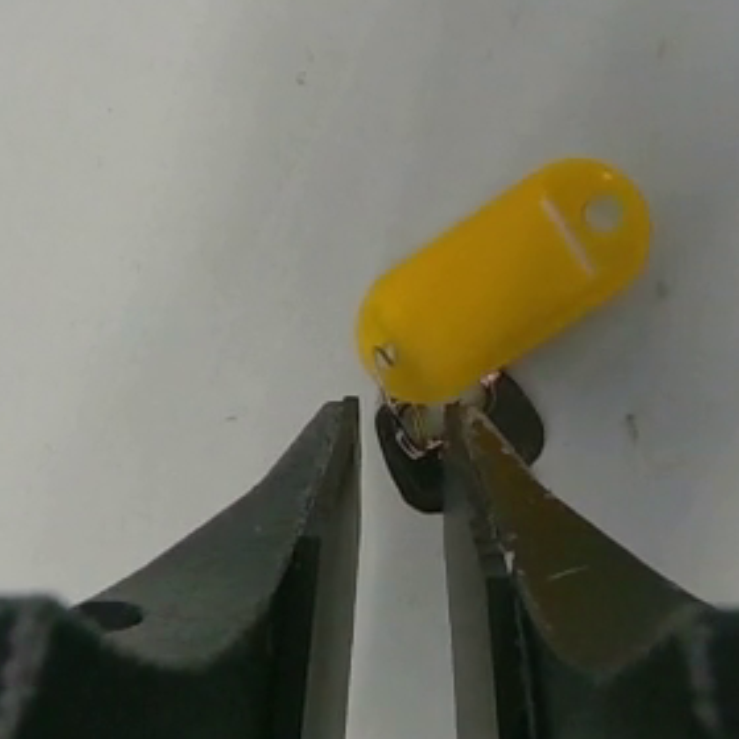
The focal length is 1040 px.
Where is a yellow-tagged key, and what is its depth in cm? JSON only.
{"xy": [505, 281], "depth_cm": 15.6}
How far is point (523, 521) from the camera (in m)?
0.099
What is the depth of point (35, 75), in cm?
18.0
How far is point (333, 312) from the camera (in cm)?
16.6
